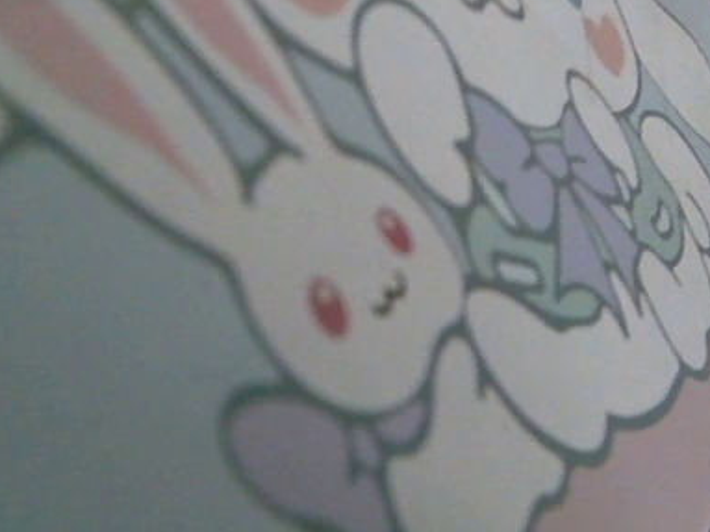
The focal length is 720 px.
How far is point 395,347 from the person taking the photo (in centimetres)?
5.0

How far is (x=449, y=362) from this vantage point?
0.173 ft

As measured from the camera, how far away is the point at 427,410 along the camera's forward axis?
0.163 feet

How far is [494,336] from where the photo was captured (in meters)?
0.057

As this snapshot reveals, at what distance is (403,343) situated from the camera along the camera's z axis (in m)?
0.050
